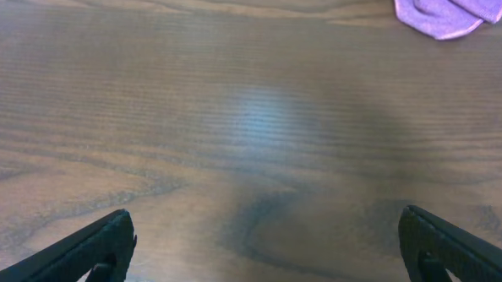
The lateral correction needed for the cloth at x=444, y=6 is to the right.
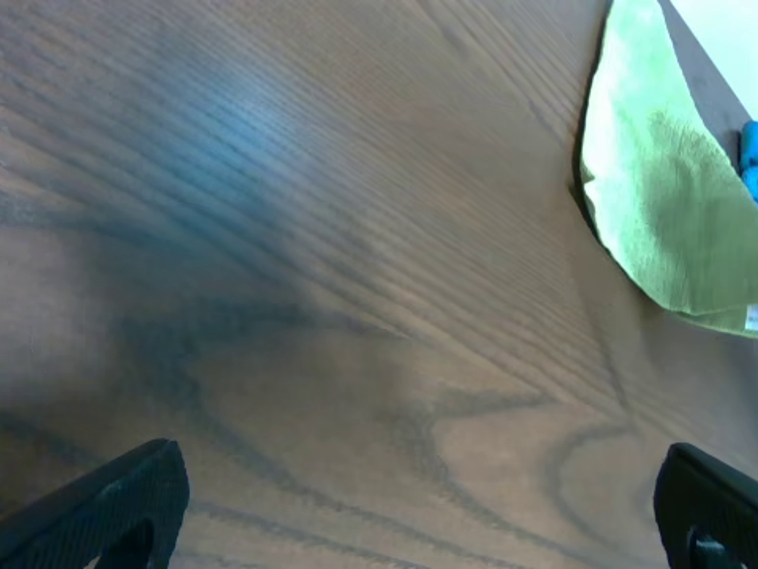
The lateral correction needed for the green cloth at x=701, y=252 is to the right.
